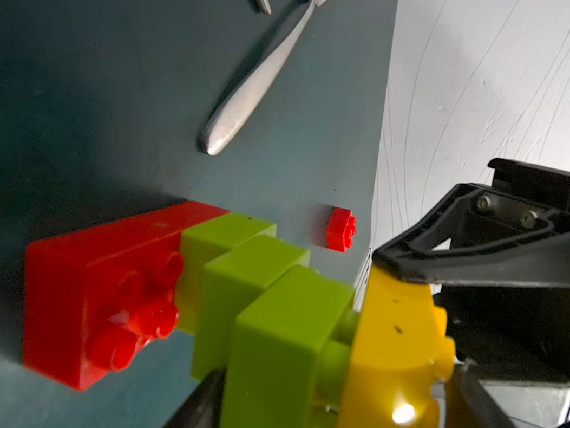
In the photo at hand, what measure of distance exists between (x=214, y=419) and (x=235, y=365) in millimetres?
12

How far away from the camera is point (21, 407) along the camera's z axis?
11.0 cm

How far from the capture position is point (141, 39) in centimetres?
11.5

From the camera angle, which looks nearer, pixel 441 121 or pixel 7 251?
pixel 7 251

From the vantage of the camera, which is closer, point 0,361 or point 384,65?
point 0,361

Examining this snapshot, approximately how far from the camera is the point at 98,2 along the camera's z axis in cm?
10.0

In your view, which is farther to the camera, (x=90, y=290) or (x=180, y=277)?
(x=180, y=277)

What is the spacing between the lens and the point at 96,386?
132mm

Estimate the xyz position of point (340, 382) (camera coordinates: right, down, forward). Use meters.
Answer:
(0.012, 0.031, 0.075)

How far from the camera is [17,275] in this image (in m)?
0.099

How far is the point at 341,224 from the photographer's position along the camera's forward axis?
374 millimetres

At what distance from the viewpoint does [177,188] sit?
14.7cm

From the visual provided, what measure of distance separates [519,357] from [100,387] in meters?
0.153

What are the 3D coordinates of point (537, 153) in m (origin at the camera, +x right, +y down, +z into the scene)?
(0.421, -0.094, 0.545)

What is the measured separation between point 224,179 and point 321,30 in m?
0.142

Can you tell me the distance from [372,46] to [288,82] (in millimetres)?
254

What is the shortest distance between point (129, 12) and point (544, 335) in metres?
0.181

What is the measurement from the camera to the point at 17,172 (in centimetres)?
9.3

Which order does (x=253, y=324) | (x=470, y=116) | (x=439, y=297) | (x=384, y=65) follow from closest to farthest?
(x=253, y=324)
(x=439, y=297)
(x=384, y=65)
(x=470, y=116)

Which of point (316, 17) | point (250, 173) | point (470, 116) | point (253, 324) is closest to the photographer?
point (253, 324)

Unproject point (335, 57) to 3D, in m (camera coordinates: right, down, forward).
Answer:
(0.044, -0.124, 0.295)

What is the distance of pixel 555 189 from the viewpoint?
146 millimetres

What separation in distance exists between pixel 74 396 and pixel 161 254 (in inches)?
1.99
